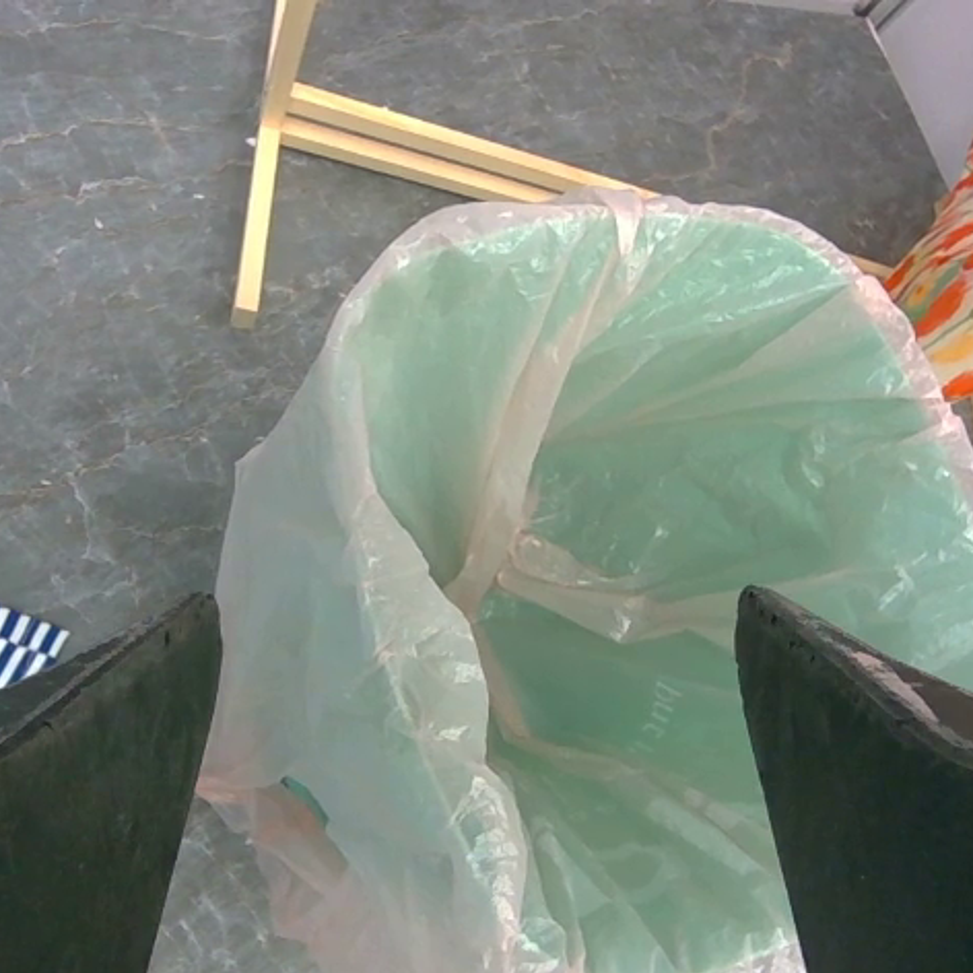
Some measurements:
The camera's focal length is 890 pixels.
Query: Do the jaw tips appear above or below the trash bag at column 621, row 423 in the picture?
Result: below
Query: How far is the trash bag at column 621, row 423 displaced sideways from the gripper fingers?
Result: right 6.2 cm
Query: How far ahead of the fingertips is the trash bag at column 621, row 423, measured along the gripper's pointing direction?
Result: about 19.1 cm
